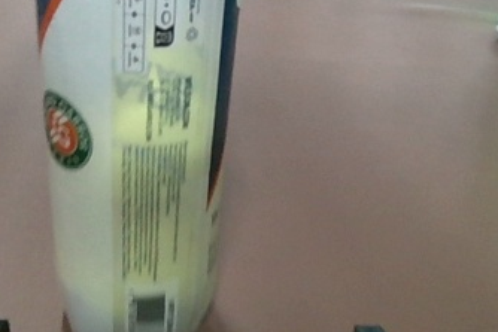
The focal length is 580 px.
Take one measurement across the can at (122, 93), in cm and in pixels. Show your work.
Real size ~ 6.3 cm
Endpoints: (45, 93), (228, 93)
Size in pixels = 228 - 45 = 183 px
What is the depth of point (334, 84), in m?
0.552
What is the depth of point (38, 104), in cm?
46.2
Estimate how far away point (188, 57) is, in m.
0.184
